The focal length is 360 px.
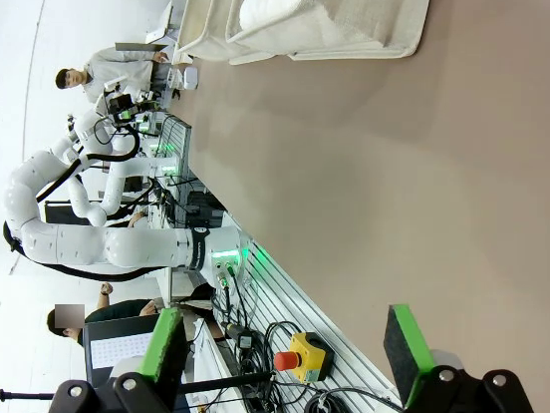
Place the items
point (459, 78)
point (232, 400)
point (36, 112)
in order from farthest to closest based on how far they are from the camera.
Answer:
point (36, 112)
point (232, 400)
point (459, 78)

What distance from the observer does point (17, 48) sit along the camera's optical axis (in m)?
2.88

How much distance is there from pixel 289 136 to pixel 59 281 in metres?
4.02

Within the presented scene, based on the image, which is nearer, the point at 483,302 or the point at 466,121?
the point at 483,302

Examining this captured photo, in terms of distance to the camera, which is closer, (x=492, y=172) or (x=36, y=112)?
(x=492, y=172)

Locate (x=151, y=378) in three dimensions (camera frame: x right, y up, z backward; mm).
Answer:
(-39, -53, -100)

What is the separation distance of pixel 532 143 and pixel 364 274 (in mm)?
226

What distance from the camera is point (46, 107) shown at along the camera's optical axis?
3263 millimetres

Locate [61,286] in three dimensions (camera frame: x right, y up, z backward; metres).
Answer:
(-2.401, -0.862, -3.499)

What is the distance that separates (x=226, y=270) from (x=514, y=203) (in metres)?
0.89

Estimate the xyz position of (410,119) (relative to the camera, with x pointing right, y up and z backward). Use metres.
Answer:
(0.131, 0.087, -0.331)

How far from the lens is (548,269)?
200 millimetres

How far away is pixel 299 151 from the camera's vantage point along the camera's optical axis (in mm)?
521

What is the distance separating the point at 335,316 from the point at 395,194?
17.1cm

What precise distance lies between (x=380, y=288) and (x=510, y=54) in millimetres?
258

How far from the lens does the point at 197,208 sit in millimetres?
2293

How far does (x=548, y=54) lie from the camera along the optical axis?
19.7cm

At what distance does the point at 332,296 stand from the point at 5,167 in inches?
164.62

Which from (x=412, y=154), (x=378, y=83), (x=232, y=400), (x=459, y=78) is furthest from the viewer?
(x=232, y=400)

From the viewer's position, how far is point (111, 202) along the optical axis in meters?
1.92

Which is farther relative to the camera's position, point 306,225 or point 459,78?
point 306,225

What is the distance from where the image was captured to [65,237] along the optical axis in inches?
32.62

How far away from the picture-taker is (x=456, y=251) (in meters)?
0.28
